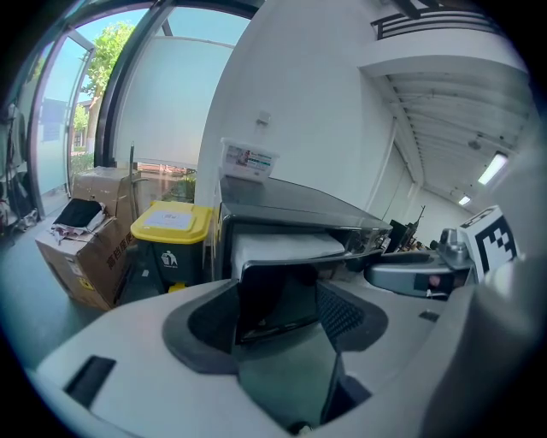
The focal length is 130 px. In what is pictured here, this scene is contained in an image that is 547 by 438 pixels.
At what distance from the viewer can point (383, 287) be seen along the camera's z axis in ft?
0.372

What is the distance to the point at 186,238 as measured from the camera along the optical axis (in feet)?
1.608

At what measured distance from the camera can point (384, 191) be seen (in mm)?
2281

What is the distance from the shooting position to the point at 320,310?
0.258 feet

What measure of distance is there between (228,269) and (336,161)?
4.661 feet

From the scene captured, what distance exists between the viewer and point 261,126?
79.6 cm

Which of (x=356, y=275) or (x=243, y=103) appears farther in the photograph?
(x=243, y=103)

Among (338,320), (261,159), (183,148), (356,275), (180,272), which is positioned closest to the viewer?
(338,320)

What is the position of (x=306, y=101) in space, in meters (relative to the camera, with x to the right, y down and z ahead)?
(0.248, -0.936, 0.812)

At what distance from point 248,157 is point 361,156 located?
163.2 cm

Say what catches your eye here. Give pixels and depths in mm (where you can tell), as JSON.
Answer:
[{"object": "small labelled box", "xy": [248, 161], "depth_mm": 318}, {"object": "cardboard box", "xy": [80, 257]}, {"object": "yellow-lidded bin", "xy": [171, 224], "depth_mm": 487}]

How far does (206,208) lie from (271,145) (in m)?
0.646

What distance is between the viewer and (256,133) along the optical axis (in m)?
0.809

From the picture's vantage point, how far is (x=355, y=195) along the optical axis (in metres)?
1.600

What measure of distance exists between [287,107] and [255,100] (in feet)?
0.807

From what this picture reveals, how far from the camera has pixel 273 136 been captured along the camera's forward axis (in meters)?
0.863

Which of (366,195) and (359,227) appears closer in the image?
(359,227)

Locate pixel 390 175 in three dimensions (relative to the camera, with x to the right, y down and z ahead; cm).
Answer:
(250.3, -91.5, 219.0)
